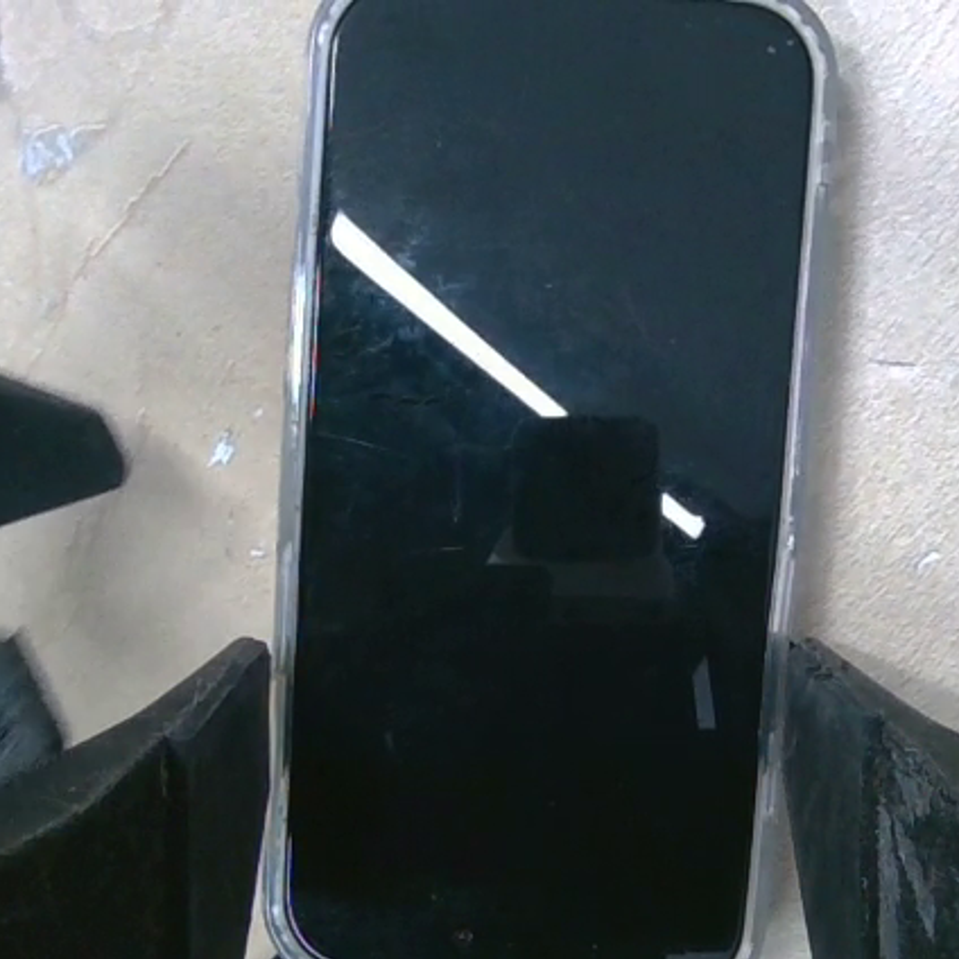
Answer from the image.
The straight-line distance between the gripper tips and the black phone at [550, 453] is 1.3 inches.
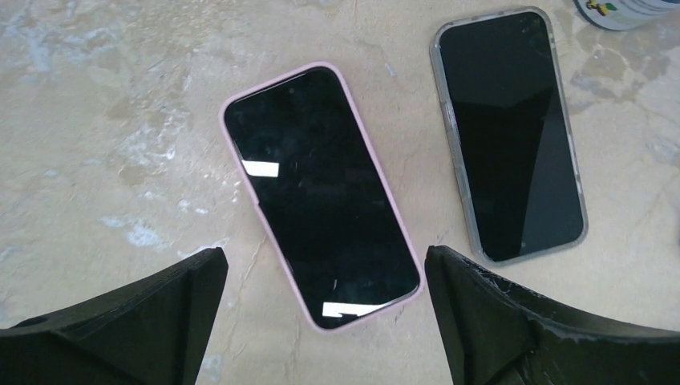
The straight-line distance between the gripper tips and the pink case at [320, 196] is 2.2 inches.
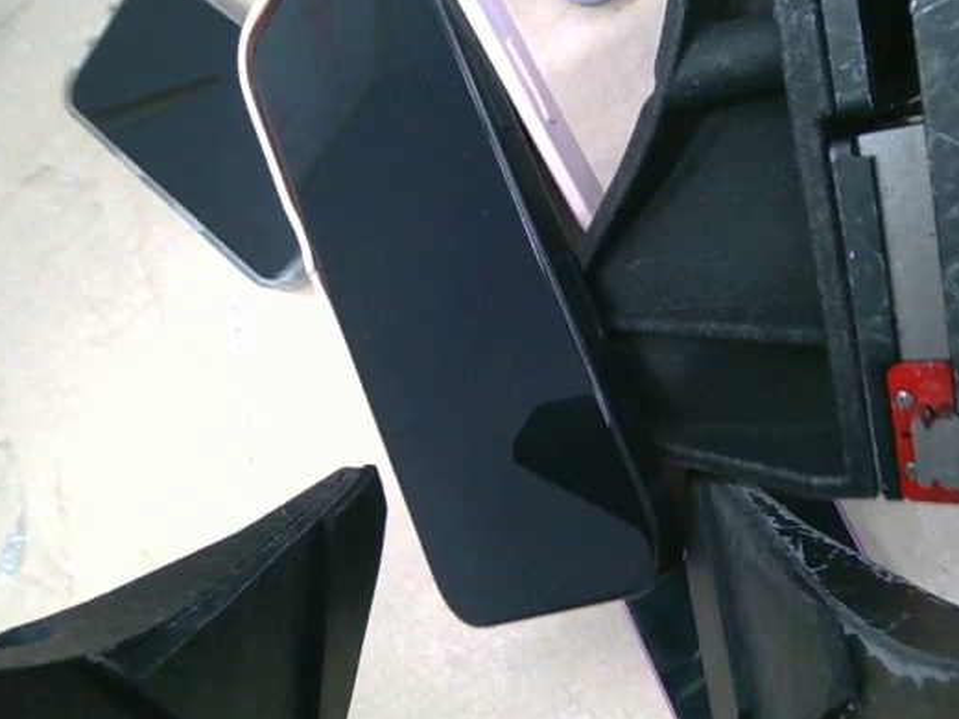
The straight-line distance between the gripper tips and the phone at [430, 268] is 1.8 inches.
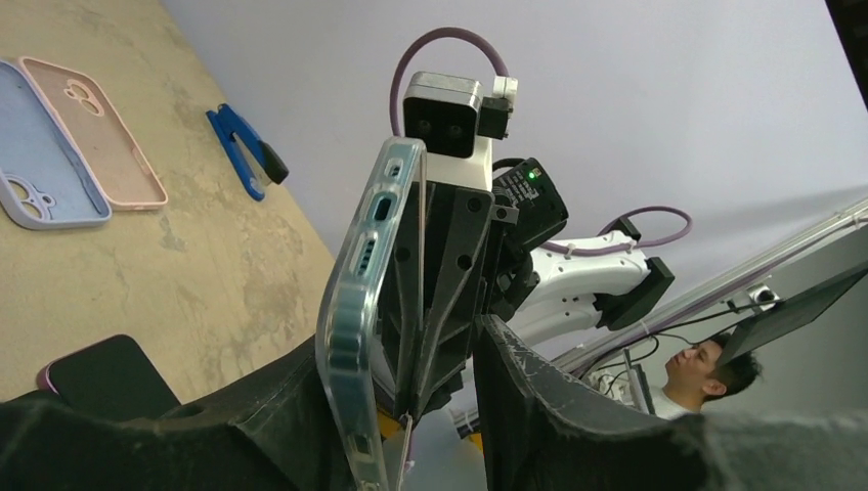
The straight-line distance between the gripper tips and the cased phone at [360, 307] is 2.5 inches.
